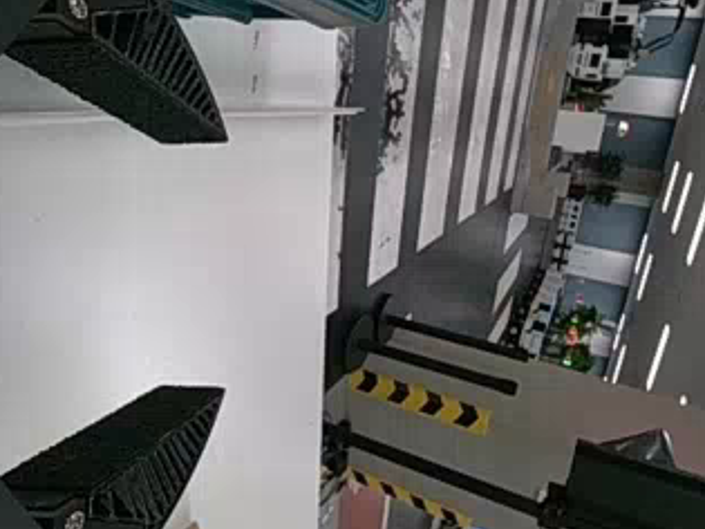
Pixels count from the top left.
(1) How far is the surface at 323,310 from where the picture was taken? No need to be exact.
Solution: 65 centimetres.
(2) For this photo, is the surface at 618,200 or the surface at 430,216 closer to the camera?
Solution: The surface at 430,216.
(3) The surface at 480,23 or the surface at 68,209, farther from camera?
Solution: The surface at 480,23.
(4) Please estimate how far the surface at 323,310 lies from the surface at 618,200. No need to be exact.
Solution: 1419 centimetres.
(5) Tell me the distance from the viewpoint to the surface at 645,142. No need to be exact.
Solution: 1207 centimetres.
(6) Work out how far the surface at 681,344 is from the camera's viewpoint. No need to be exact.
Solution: 650 centimetres.
